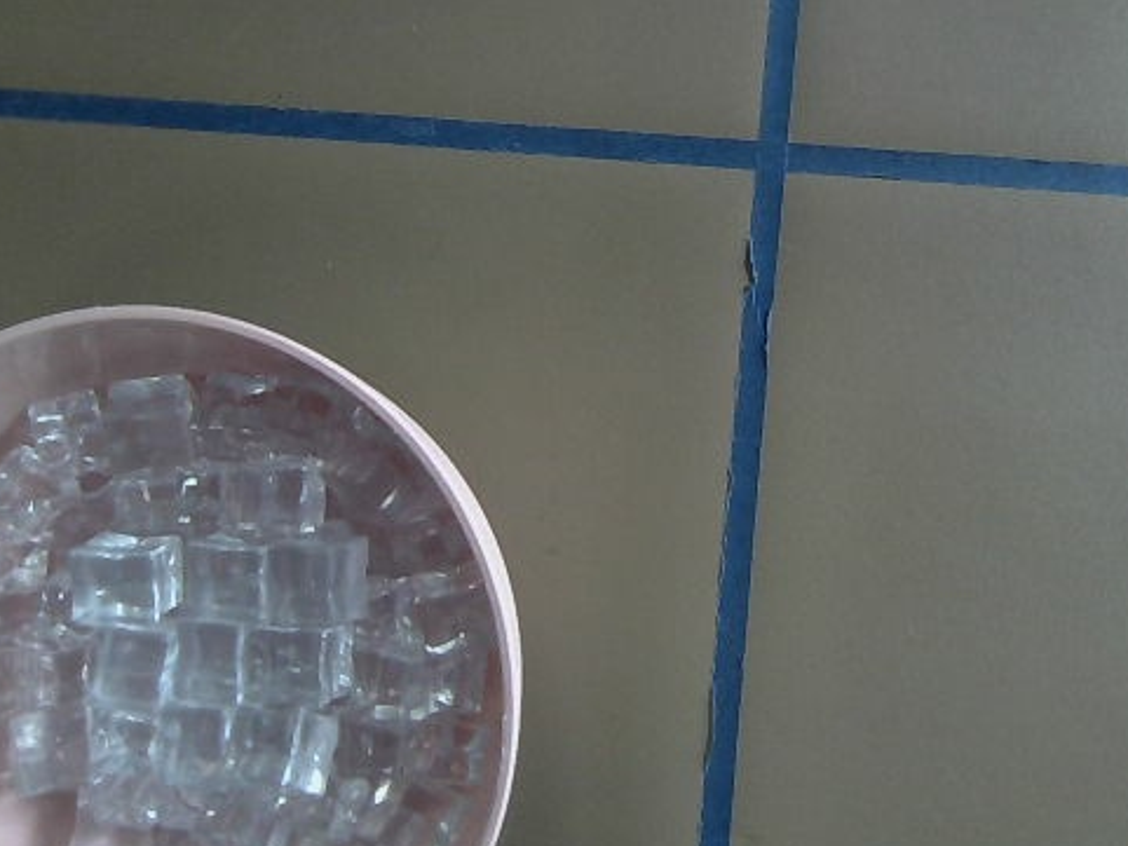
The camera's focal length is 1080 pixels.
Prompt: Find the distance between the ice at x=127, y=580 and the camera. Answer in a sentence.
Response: Its depth is about 31 centimeters.

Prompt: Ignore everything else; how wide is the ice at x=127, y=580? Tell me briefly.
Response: 3 centimeters or so.

